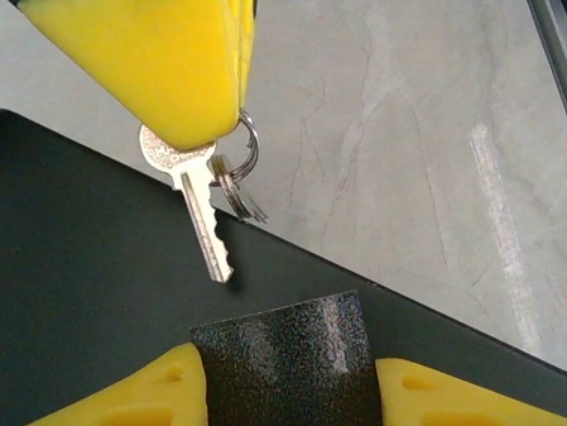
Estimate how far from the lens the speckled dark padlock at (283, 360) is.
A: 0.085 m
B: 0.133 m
A
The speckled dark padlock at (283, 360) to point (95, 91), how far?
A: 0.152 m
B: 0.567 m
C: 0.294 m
C
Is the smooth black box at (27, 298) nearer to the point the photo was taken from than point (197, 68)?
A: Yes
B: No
B
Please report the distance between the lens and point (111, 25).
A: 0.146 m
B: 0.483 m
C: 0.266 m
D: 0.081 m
D
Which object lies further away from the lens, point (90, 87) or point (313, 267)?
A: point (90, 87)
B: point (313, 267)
A
